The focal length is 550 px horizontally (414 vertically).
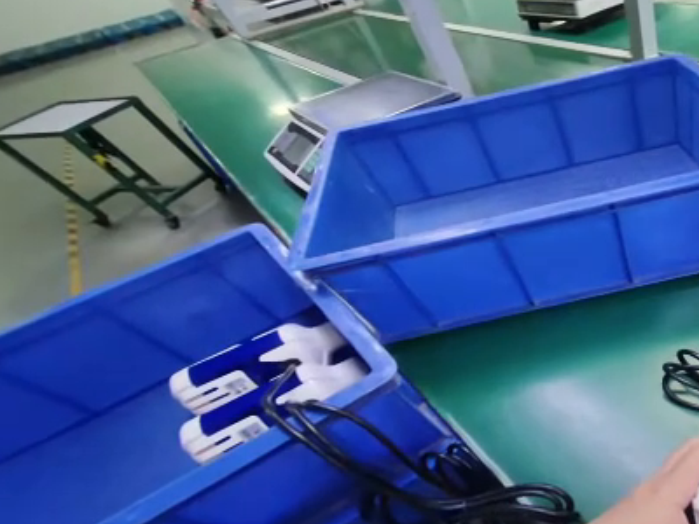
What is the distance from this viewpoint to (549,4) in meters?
1.302

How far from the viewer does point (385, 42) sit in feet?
7.727

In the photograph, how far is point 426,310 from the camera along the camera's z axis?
583 millimetres

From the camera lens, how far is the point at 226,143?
4.593 ft

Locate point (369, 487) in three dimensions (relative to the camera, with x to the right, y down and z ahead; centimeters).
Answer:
(1.6, 21.5, 41.5)

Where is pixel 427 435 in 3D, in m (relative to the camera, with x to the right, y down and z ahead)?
(0.073, 0.220, 0.534)

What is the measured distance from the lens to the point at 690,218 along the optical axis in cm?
43.9

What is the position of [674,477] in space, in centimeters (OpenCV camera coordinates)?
(19.5, 18.4, 29.9)

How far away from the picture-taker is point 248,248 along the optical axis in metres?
0.715

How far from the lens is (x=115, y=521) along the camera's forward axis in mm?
415

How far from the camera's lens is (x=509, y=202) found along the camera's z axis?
78.8 cm

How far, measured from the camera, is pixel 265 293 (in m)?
0.757
